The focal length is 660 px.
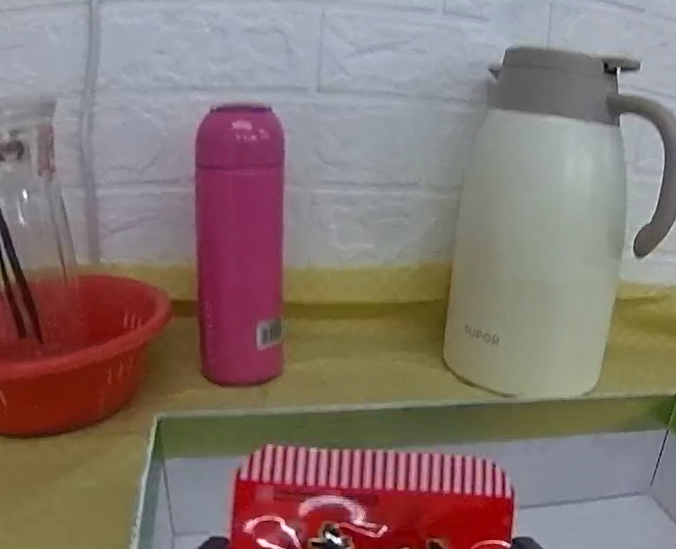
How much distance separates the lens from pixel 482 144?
462mm

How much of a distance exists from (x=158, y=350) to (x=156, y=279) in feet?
0.186

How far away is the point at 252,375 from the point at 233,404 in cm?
2.9

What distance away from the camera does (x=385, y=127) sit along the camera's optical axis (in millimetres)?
519

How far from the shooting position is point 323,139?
1.694ft

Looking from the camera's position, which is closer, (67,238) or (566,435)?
(566,435)

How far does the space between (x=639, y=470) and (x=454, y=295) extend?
20.6cm

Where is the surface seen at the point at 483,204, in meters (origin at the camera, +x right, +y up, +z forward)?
(0.102, 0.052, 0.460)

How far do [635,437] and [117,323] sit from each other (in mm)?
363

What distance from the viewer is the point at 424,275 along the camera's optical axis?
1.802 ft

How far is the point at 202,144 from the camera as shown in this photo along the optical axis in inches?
16.90

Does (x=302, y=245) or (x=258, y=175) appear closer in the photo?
(x=258, y=175)

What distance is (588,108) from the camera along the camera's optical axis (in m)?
0.421

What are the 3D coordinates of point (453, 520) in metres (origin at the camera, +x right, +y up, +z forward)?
(0.025, -0.053, 0.135)

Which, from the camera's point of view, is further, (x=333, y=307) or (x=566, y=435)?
(x=333, y=307)

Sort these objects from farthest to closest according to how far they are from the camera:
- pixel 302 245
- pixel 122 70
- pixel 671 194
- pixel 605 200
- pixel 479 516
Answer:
1. pixel 302 245
2. pixel 122 70
3. pixel 605 200
4. pixel 671 194
5. pixel 479 516

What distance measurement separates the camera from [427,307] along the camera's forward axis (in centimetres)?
54.9

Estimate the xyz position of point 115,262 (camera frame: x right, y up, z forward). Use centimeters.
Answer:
(-18.2, 1.5, 52.1)

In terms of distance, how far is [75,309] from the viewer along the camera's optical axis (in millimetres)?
420

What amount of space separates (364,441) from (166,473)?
9.3 centimetres

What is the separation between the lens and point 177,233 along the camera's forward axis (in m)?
0.522

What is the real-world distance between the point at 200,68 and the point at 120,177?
0.347 ft

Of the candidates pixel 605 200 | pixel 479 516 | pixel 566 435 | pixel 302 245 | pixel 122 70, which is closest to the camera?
pixel 479 516
